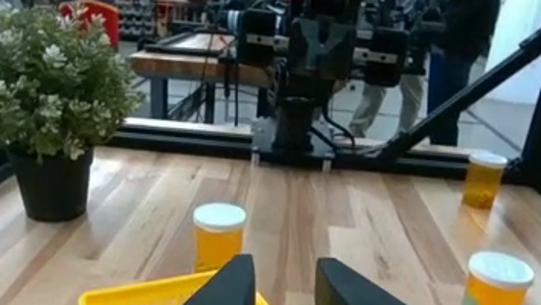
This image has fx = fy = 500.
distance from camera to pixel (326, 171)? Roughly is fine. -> approximately 29 inches
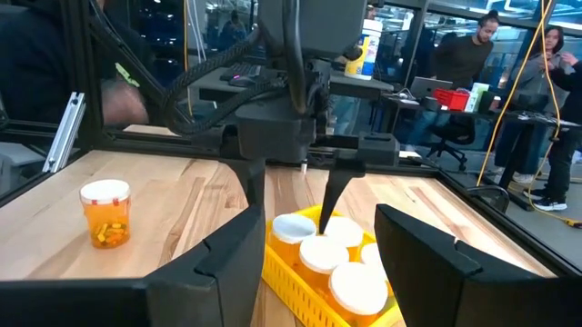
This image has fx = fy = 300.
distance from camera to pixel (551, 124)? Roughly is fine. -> approximately 91 inches
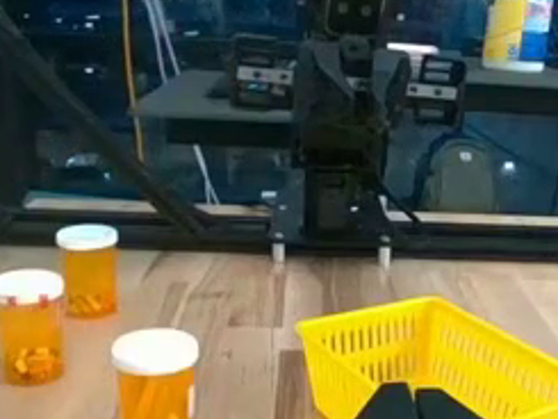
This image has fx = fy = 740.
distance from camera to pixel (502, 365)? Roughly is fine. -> approximately 17 inches
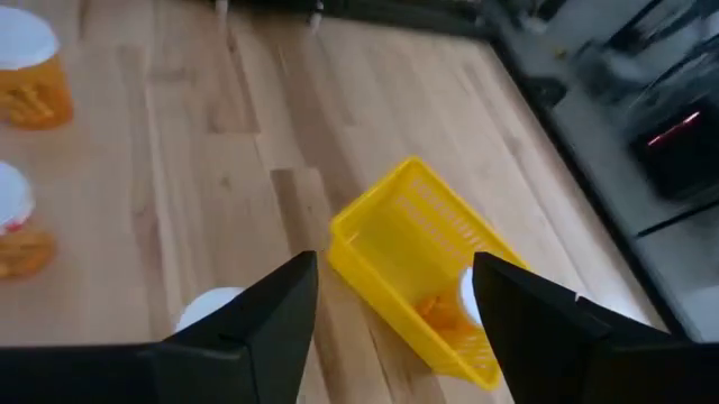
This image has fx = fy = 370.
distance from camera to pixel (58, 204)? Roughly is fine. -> approximately 9 inches
